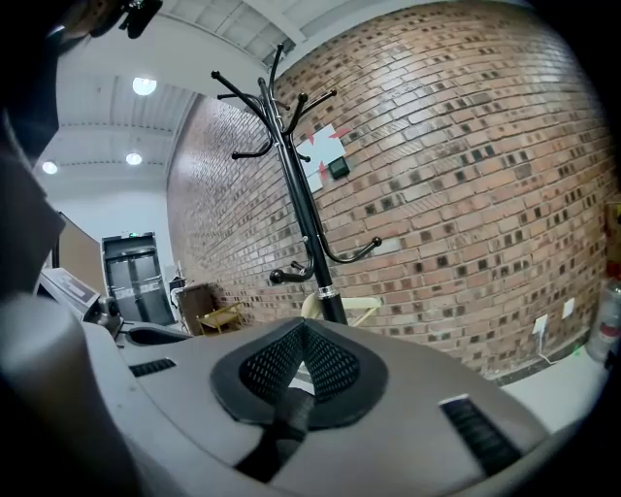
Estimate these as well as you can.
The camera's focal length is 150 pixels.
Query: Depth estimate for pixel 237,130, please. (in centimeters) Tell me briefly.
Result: In camera coordinates, pixel 237,130 has a depth of 110.1 centimeters.
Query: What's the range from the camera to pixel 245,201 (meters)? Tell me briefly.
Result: The camera is separated from pixel 245,201 by 1.114 meters.
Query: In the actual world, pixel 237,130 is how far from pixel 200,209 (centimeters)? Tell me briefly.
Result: Pixel 237,130 and pixel 200,209 sit about 121.0 centimeters from each other.
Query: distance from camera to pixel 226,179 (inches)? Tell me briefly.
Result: The depth of pixel 226,179 is 49.6 inches.
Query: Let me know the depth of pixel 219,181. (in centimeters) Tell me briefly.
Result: Along the camera's viewing axis, pixel 219,181 is 134.7 centimeters out.
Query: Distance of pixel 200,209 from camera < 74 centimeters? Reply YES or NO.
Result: NO
